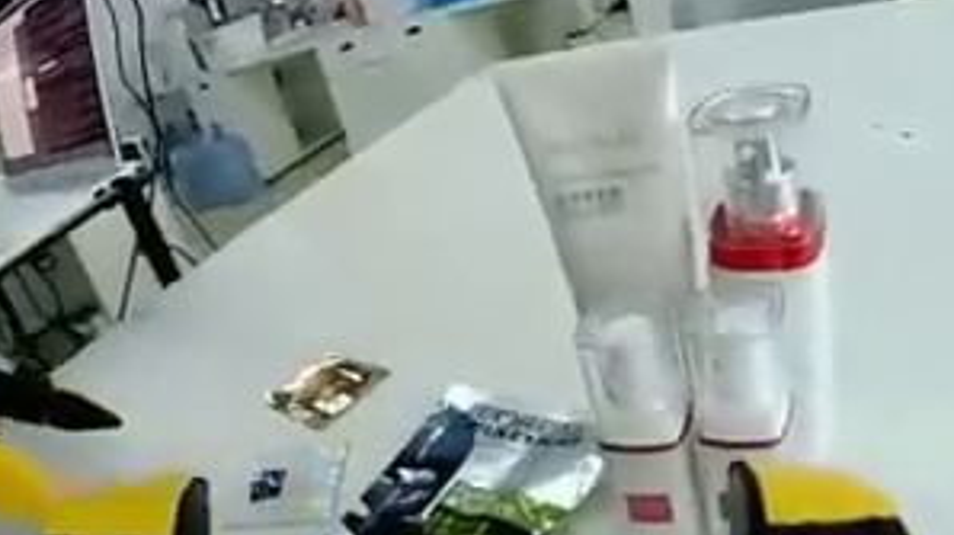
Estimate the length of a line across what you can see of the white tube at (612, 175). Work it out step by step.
True size ~ 5.1 cm
Edge pixels: (539, 188), (687, 162)
Apparent size = sqrt((687 - 539)**2 + (188 - 162)**2) = 150 px
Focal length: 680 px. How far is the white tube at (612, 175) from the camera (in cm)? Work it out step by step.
Distance from the camera = focal length * true size / apparent size = 680 * 5.1 / 150 = 23.1 cm
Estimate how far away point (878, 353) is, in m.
0.286
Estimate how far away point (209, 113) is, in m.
3.740
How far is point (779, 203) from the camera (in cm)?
19.0
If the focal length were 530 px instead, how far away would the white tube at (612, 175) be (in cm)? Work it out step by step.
Distance from the camera = focal length * true size / apparent size = 530 * 5.1 / 150 = 18.0 cm
